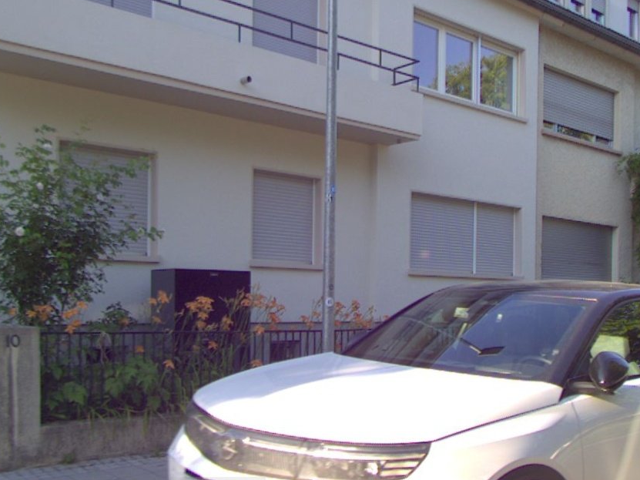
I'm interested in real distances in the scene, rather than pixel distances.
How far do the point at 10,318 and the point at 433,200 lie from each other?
331 inches

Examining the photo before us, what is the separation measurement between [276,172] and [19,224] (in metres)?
4.89

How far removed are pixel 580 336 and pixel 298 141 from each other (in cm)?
843

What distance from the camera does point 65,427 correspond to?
6339 mm

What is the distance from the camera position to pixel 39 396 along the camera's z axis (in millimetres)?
6250

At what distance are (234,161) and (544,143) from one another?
26.1 feet

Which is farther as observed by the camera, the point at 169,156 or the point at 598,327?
the point at 169,156

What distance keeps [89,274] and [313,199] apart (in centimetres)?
506

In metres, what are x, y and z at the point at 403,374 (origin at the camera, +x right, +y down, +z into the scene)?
(0.40, 0.62, 3.61)

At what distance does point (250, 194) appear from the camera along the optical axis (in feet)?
36.8

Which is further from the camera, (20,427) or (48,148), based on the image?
(48,148)

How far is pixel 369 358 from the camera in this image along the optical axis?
407 cm

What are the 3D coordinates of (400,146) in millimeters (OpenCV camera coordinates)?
(1365, -1505, 13115)

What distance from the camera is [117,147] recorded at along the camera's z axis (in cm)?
1004

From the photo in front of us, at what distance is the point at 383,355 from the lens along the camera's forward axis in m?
4.12

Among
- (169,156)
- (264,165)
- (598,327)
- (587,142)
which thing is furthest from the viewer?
(587,142)

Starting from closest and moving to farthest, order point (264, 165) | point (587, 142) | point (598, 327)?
point (598, 327) → point (264, 165) → point (587, 142)

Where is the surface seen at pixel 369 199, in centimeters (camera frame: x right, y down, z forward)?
(82, -63, 1279)

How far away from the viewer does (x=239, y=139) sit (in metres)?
11.1

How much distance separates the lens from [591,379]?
3.60 meters

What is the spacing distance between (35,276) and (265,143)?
4.72 meters

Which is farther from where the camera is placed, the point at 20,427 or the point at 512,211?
the point at 512,211

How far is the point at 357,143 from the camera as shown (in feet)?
41.7
